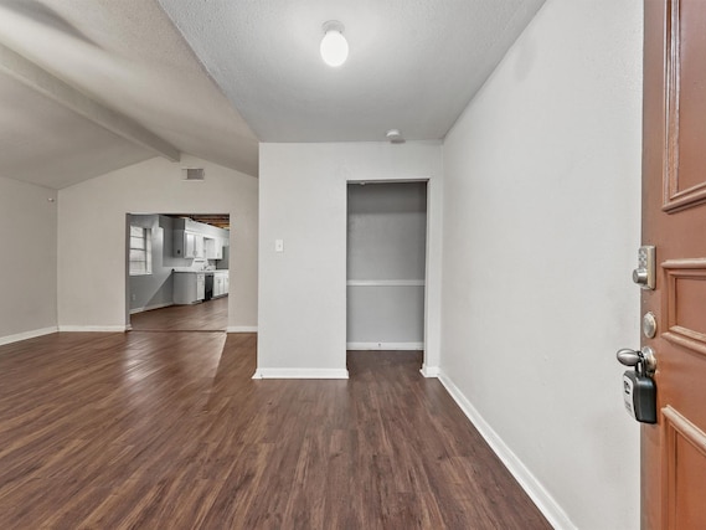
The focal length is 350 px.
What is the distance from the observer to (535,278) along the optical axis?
1590mm

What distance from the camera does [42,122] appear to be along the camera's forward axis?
359 cm

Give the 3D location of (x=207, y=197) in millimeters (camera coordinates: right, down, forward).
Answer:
(-2354, -1084, 5534)

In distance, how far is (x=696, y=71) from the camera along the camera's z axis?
24.5 inches

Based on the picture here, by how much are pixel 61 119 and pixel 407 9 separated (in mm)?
4003

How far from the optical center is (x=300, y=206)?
10.6 feet

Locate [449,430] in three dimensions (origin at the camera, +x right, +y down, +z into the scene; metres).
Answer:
(0.62, 1.06, 2.24)

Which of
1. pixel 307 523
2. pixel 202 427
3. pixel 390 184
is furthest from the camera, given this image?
pixel 390 184

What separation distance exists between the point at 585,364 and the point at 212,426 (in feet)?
7.06

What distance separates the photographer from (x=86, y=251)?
5408 mm

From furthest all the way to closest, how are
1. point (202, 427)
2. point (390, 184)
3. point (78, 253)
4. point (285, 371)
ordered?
1. point (78, 253)
2. point (390, 184)
3. point (285, 371)
4. point (202, 427)

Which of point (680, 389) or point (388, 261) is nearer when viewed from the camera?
point (680, 389)

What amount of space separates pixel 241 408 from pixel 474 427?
1.65 meters

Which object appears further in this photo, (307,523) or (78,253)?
(78,253)

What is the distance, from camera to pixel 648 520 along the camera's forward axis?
2.52 feet

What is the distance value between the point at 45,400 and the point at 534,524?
3383 mm

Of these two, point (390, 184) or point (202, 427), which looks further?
point (390, 184)

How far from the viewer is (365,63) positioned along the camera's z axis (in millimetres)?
1987

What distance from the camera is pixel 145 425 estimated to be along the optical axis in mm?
2268

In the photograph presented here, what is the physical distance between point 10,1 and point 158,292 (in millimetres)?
6795

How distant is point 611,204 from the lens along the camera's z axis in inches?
43.7

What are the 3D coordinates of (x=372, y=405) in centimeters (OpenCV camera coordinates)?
(15, 107, 264)

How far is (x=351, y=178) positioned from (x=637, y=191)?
8.12 ft
